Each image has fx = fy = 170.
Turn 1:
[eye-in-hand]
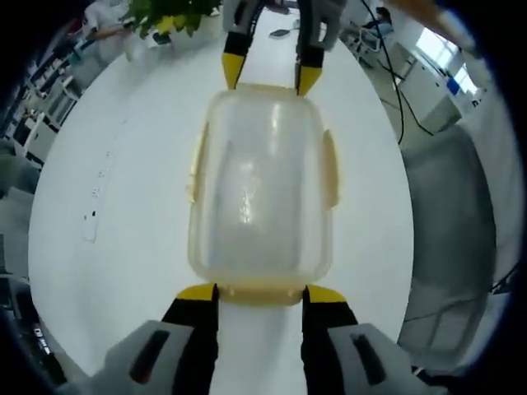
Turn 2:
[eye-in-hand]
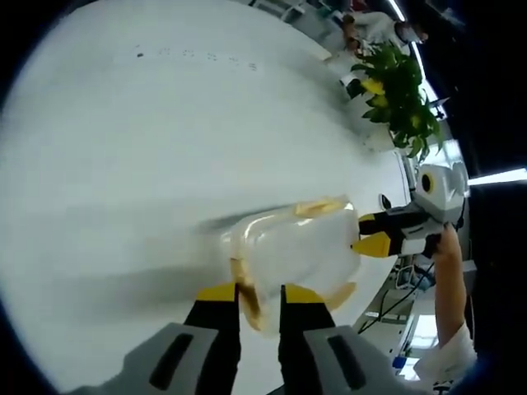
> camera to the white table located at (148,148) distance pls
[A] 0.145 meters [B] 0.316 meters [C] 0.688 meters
A
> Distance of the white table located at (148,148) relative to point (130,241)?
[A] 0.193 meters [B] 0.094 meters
B
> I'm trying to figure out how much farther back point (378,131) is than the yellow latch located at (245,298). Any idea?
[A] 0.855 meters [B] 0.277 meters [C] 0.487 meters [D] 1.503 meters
B
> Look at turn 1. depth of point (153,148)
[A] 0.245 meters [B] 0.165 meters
A
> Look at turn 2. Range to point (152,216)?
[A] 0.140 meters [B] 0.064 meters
A
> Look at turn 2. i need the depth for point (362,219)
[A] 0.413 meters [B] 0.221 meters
B
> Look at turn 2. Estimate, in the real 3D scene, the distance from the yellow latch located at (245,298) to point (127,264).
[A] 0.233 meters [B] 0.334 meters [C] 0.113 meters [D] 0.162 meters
C
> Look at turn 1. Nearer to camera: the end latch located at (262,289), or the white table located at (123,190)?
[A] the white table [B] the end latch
B
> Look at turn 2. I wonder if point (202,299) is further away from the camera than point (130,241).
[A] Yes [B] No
B
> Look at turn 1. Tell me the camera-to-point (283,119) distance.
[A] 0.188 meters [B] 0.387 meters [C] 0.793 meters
A
